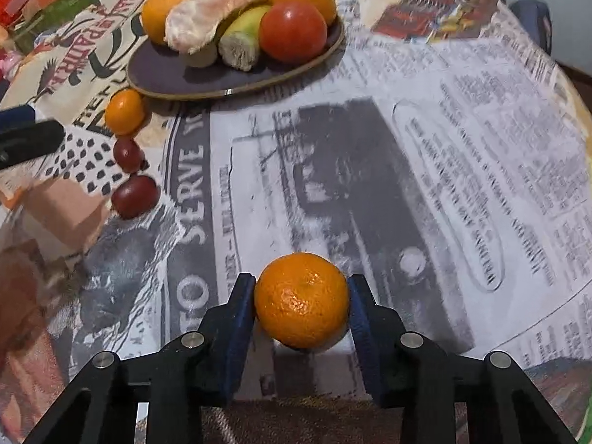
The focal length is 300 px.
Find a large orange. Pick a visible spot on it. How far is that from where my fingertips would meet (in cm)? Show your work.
Where the fingertips would meet: pixel (300, 293), depth ≈ 12.9 cm
Large orange: pixel (300, 293), depth ≈ 10.5 cm
Forward = object depth − fingertip depth = 10.5 − 12.9 = -2.4 cm
Right of the fingertips ≈ 0.0 cm
Down from the fingertips ≈ -0.7 cm
Straight-line distance = √(forward² + right² + down²) = √((-2.4)² + 0.0² + (-0.7)²) = 2.5 cm
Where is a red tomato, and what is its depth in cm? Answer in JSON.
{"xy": [292, 31], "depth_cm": 17.7}
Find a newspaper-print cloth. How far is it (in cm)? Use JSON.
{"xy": [430, 161], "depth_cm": 16.2}
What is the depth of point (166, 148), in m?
0.179
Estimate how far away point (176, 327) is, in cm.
12.2
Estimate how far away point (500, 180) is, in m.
0.151
